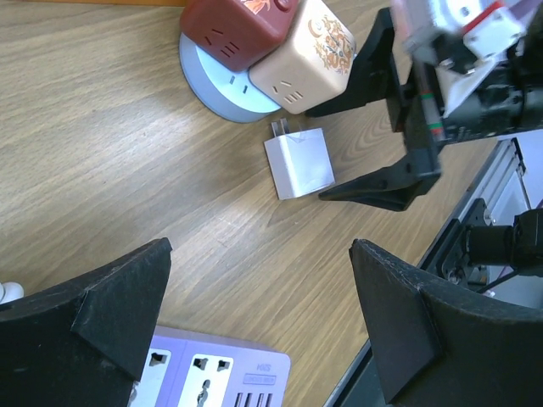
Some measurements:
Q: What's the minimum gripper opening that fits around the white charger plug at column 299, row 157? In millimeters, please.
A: 56 mm or so.
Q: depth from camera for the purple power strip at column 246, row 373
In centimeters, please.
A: Estimated at 23.8 cm.
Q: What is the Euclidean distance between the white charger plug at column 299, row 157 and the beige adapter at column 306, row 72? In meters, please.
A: About 0.081 m apart.
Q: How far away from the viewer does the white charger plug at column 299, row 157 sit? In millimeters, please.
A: Looks like 294 mm.
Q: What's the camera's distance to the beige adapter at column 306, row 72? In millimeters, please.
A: It's roughly 230 mm from the lens.
